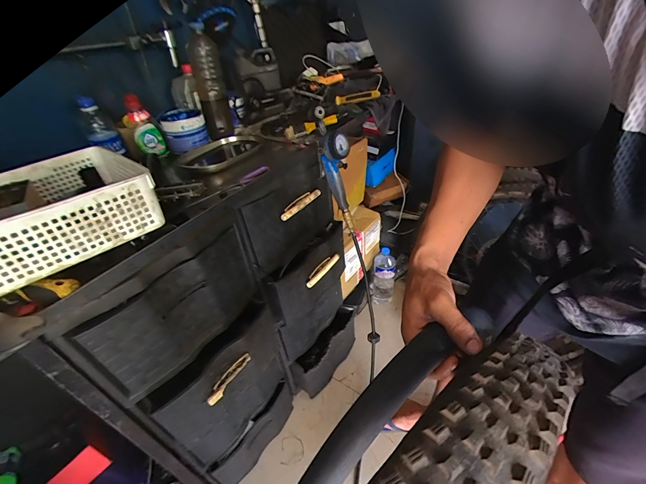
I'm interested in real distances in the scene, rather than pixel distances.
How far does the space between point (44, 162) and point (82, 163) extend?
61 mm

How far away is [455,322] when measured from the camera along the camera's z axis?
1.063 ft

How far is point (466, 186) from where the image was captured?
1.352 ft

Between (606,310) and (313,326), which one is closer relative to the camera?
(606,310)

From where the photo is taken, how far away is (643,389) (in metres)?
0.410

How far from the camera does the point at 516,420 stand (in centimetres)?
22.8

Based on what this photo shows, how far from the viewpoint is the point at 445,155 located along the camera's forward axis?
42.8 cm

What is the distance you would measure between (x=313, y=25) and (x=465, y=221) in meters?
1.036

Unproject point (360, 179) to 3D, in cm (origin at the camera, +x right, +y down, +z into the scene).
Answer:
(13.5, -22.7, 112.1)

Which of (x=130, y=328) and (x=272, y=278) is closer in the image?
(x=130, y=328)

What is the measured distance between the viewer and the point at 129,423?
55.1 cm

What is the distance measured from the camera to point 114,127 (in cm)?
71.8

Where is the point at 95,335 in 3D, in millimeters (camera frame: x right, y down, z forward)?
(-332, 137, 449)

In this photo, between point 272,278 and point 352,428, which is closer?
point 352,428

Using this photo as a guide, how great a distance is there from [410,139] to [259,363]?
1.011 metres

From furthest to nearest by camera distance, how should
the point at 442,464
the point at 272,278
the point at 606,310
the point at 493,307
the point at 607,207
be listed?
1. the point at 272,278
2. the point at 493,307
3. the point at 606,310
4. the point at 607,207
5. the point at 442,464

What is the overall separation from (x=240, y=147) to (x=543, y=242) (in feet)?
2.534

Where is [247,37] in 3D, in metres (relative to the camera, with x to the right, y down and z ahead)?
(-0.230, -0.624, 0.938)

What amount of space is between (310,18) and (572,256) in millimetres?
1123

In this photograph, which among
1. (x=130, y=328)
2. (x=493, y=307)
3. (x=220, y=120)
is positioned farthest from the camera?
(x=220, y=120)

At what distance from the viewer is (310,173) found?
0.786 m

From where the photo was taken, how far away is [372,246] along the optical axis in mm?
1248

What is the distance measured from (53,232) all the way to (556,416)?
55.2 cm
